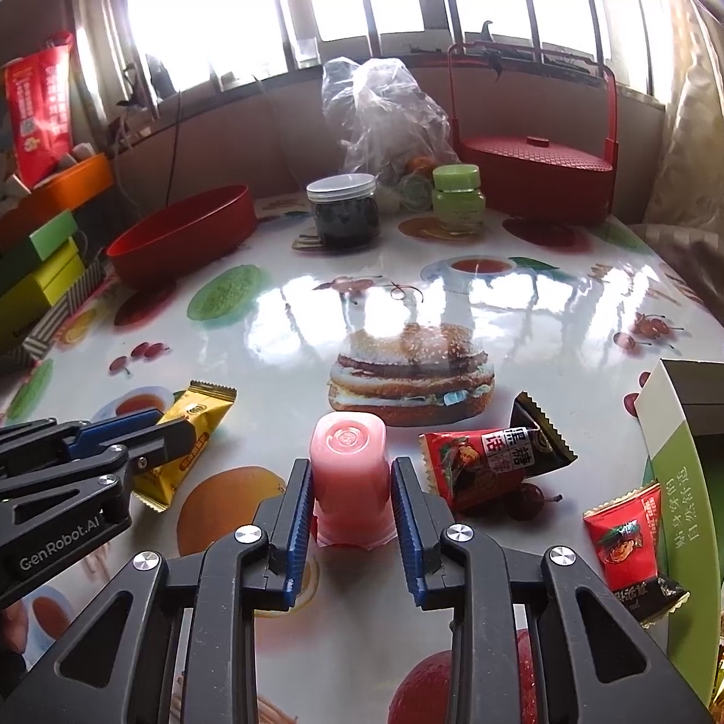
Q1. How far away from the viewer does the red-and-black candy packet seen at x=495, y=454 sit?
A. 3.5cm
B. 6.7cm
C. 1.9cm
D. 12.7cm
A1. D

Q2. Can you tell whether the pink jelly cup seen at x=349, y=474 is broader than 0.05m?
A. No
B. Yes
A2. A

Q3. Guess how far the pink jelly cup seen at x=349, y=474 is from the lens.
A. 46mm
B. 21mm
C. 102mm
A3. C

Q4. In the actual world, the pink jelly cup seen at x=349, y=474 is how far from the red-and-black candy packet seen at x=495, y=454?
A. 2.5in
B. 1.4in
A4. A

